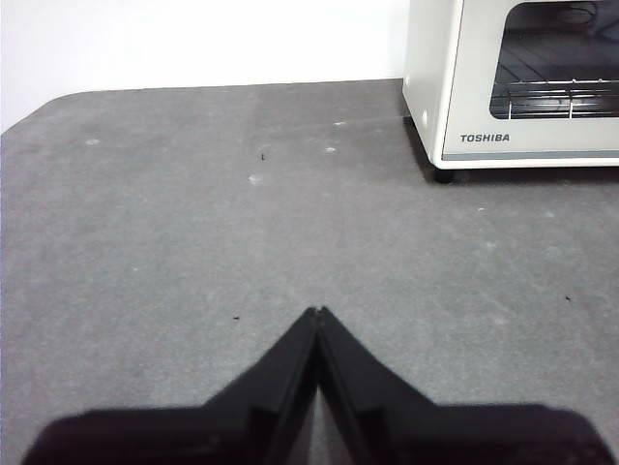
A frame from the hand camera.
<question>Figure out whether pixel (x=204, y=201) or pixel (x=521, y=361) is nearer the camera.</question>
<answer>Pixel (x=521, y=361) is closer to the camera.</answer>
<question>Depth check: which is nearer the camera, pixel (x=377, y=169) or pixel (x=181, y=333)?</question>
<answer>Going with pixel (x=181, y=333).</answer>
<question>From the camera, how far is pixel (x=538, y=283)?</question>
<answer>Depth: 30.1 centimeters.</answer>
